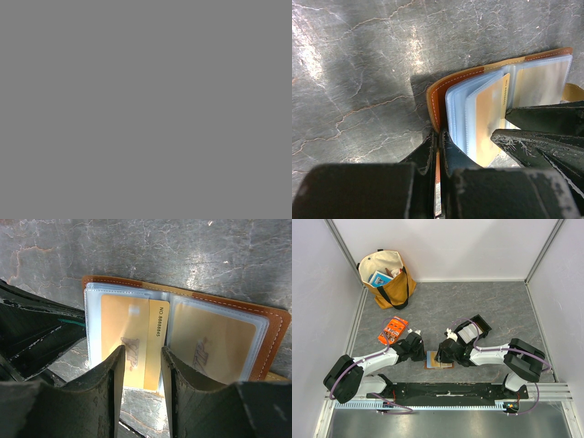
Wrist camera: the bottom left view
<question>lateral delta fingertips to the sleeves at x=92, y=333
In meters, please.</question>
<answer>Close to 0.044 m to the left.</answer>
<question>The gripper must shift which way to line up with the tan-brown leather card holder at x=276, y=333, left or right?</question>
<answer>The answer is right.</answer>
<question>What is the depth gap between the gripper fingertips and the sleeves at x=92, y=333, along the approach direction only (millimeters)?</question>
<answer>Around 17 mm forward.</answer>
